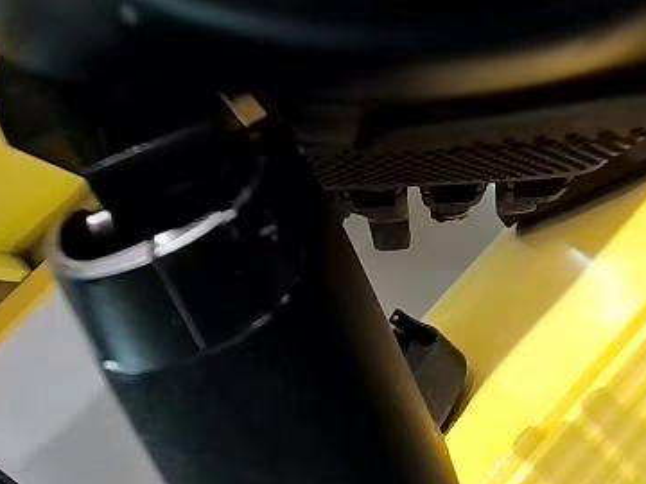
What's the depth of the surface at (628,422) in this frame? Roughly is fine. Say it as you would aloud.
Twenty-three centimetres.
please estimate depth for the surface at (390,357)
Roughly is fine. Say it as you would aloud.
Seven centimetres.
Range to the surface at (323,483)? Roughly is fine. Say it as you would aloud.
Six centimetres.
